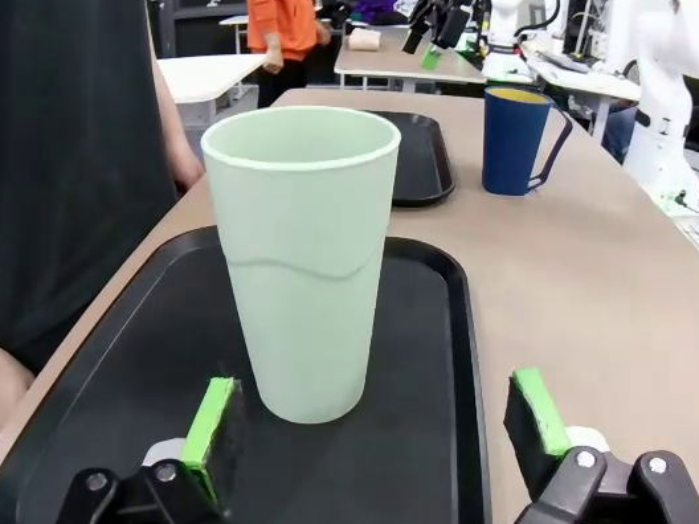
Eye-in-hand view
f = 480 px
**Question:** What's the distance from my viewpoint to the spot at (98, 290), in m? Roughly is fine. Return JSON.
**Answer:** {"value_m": 0.41}

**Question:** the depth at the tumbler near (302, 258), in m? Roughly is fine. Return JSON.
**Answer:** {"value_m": 0.19}

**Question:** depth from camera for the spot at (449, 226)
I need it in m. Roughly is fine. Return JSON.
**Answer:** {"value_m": 0.47}

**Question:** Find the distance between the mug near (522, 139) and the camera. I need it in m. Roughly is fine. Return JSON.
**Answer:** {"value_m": 0.50}

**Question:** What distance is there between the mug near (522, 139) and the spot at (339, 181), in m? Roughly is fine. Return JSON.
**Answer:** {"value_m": 0.39}

